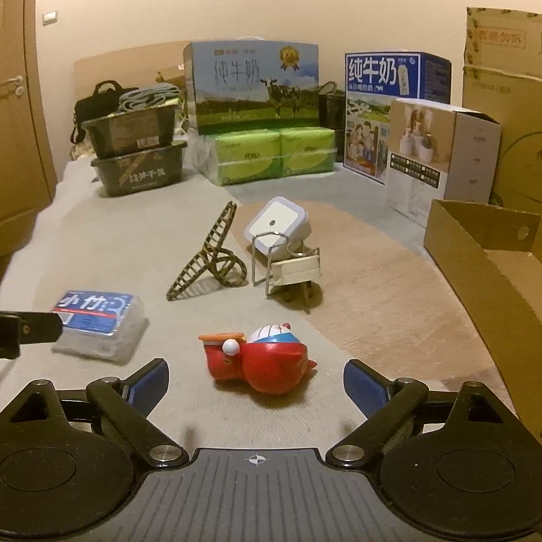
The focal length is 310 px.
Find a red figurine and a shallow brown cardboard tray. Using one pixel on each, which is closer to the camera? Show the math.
Red figurine: pixel (272, 360), depth ≈ 18.0 cm
Shallow brown cardboard tray: pixel (518, 275), depth ≈ 29.2 cm
Comparison: 18.0 < 29.2
Answer: red figurine
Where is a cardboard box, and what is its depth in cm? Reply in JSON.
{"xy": [443, 149], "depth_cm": 32.3}
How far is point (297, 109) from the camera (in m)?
0.577
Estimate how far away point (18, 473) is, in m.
0.039
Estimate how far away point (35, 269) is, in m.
0.357
